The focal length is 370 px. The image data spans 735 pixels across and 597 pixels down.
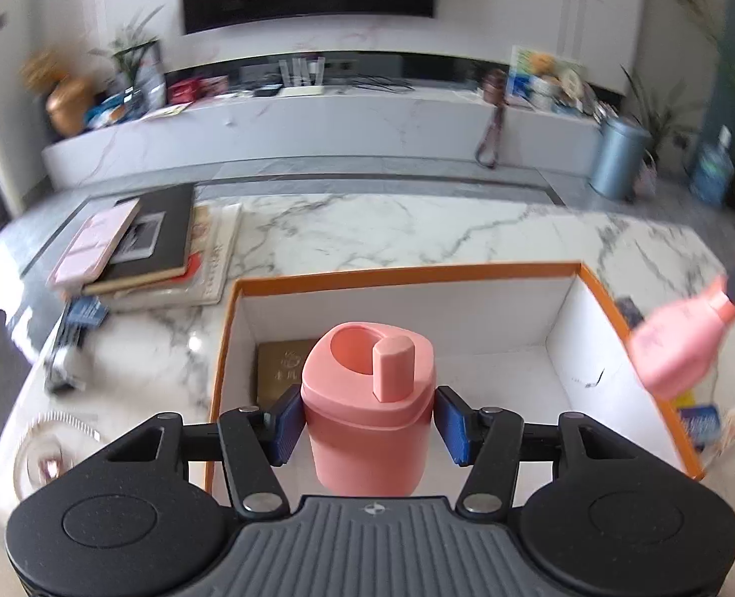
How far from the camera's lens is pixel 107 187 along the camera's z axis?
1.609m

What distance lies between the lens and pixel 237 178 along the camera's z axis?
155.3 centimetres

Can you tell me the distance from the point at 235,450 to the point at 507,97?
1.967 meters

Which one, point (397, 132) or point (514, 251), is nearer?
point (514, 251)

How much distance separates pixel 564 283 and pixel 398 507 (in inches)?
12.21

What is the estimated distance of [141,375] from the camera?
33.6cm

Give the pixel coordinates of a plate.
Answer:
(52,452)

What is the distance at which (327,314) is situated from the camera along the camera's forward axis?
30.3 cm

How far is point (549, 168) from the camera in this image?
1.687m

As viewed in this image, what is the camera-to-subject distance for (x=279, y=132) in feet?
5.244

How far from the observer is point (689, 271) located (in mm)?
483

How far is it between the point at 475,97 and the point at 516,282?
5.372ft

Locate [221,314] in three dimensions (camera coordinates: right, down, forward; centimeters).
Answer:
(-16.5, 1.8, 40.1)

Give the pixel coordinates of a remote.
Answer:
(67, 346)

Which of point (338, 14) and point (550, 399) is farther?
point (338, 14)

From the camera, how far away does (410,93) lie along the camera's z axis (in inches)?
61.16

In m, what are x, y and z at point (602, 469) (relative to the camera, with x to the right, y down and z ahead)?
(0.049, 0.035, 0.060)

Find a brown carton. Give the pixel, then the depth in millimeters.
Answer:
(280, 376), 287 millimeters

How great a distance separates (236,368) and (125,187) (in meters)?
1.894

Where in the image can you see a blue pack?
[701,421]

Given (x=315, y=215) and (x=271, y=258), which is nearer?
(x=271, y=258)

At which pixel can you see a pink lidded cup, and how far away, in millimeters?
[368, 386], 123 millimeters
